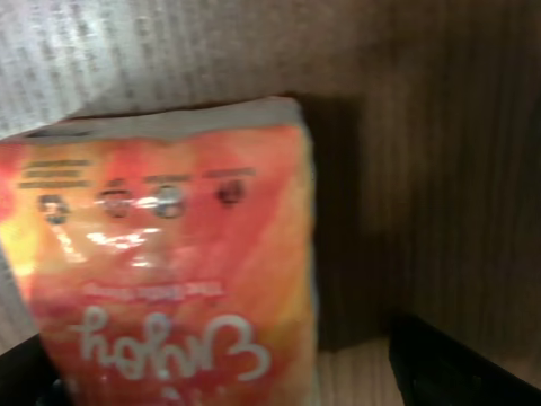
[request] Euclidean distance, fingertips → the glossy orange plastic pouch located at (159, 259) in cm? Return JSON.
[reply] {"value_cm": 4.6}
